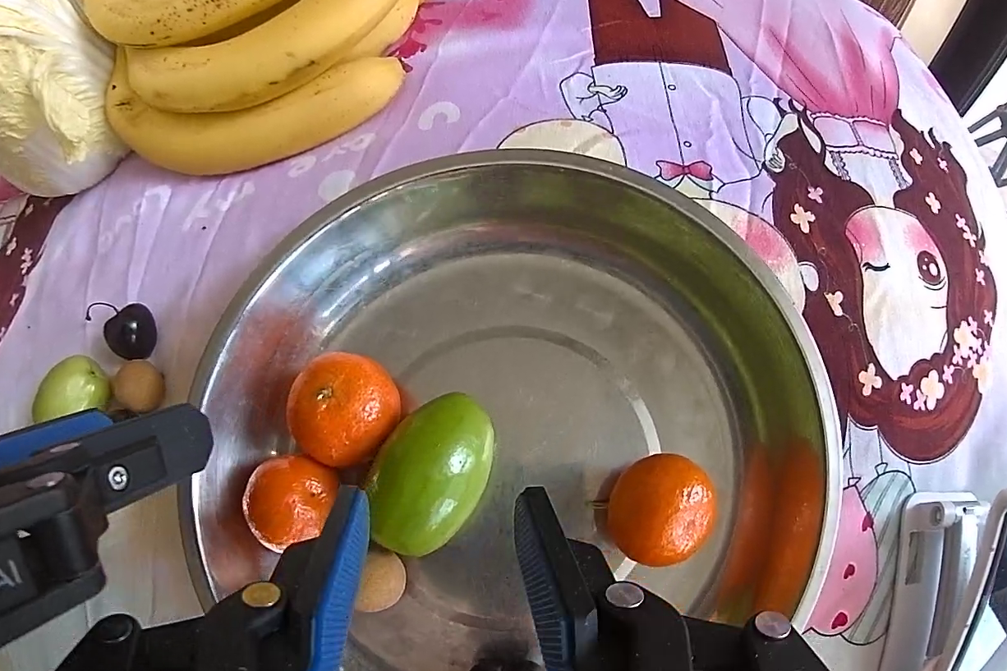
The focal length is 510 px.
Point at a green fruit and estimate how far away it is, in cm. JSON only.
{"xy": [428, 475], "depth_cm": 15.5}
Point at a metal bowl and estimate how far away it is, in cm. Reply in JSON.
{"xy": [611, 324], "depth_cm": 18.8}
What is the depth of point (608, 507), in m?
0.16
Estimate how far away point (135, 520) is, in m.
0.20
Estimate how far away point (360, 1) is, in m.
0.19
